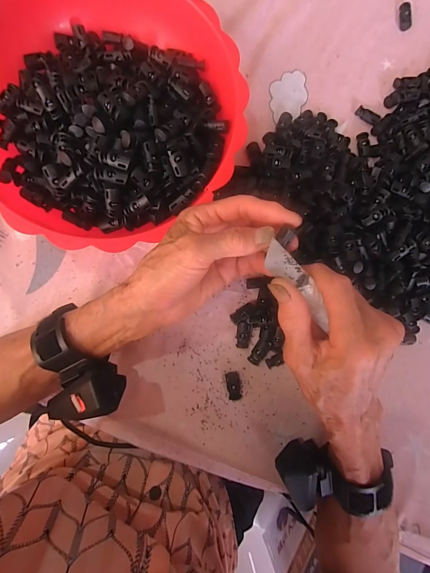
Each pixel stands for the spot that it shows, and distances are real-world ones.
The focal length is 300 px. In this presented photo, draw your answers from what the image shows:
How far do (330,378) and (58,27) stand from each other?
15.35 inches

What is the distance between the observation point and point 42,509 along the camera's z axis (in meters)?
0.25

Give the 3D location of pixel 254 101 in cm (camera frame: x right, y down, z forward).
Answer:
(4.4, -20.7, 33.4)

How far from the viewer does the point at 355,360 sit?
188 millimetres

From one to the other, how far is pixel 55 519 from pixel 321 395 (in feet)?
0.80

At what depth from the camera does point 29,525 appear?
0.23 m

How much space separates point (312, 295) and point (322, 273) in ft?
0.06

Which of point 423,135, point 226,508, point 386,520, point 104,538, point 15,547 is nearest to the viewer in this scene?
point 15,547

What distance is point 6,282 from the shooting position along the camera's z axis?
30.0 centimetres

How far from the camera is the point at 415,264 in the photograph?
1.001ft

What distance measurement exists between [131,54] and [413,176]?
30.9 centimetres

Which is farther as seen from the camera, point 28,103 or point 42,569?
point 28,103

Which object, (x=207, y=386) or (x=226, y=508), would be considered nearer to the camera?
(x=207, y=386)

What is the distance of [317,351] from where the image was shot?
0.693 ft

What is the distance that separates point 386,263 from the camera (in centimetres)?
30.0

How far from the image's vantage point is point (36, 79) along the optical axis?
0.28 metres

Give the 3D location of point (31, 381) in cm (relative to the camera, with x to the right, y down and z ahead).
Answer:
(-15.8, 8.2, 25.7)

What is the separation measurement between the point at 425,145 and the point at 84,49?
1.180ft

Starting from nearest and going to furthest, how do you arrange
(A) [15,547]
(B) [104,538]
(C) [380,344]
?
1. (C) [380,344]
2. (A) [15,547]
3. (B) [104,538]

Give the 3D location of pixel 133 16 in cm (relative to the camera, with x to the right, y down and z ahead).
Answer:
(-7.9, -26.1, 29.0)

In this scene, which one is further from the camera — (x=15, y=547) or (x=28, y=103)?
(x=28, y=103)

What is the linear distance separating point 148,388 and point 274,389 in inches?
5.24

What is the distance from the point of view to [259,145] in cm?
32.9
